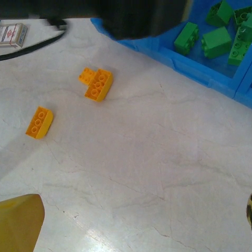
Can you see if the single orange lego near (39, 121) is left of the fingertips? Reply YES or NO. YES
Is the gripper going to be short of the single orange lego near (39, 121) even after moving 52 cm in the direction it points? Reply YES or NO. NO
